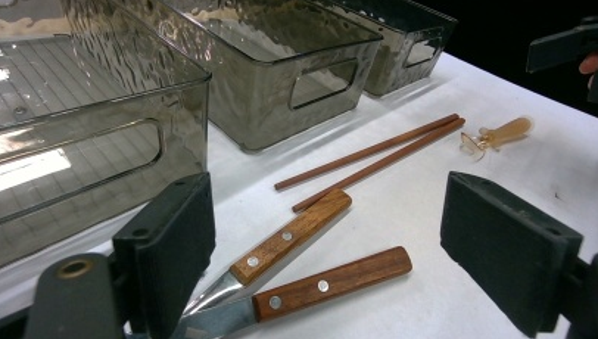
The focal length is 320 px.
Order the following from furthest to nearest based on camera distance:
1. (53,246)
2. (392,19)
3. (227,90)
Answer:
(392,19)
(227,90)
(53,246)

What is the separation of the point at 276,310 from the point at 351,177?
0.127 m

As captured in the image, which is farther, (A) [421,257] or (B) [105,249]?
(A) [421,257]

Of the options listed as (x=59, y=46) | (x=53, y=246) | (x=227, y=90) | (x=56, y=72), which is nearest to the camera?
(x=53, y=246)

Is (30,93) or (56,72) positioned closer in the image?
(30,93)

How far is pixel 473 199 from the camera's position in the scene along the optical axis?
0.263ft

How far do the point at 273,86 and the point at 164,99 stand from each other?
80 mm

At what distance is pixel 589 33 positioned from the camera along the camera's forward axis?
0.251m

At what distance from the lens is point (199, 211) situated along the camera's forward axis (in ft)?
0.277

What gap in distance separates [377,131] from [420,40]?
13.0 cm

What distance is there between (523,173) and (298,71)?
0.247m

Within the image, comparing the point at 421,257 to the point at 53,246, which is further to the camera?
the point at 421,257

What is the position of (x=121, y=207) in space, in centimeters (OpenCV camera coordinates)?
(-10.1, 2.1, 18.3)

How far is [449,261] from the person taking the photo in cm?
21.0

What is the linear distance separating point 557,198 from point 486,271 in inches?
11.20

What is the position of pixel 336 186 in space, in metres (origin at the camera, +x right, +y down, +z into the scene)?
(0.028, 0.013, 0.241)

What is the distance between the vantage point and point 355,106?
33.3cm

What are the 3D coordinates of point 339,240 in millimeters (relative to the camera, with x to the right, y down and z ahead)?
(26, 46, 206)

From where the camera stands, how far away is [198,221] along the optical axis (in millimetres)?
83

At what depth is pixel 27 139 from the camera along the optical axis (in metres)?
0.126

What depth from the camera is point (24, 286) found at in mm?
151

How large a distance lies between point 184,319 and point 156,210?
9.5 centimetres

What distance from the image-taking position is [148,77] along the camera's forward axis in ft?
0.778
